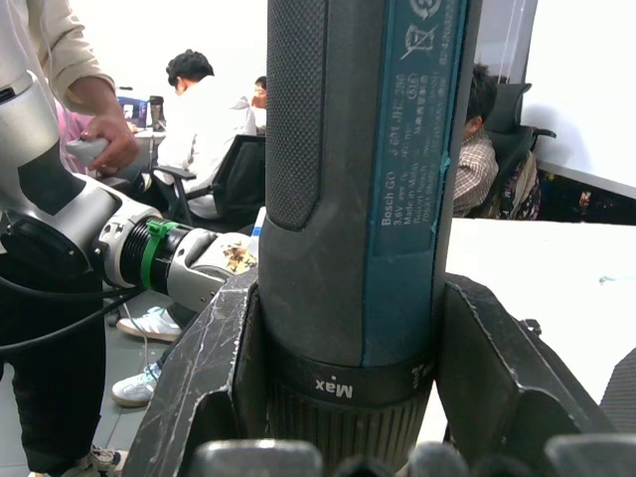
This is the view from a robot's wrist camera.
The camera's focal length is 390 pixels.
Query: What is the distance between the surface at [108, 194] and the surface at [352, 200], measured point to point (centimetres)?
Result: About 28.9cm.
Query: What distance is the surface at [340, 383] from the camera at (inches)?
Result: About 2.9in.
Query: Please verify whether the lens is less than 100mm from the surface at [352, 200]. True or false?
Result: True.
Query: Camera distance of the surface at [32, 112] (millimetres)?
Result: About 246mm.
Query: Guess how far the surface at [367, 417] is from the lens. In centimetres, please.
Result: About 7.5cm.
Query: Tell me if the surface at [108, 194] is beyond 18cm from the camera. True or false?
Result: True.
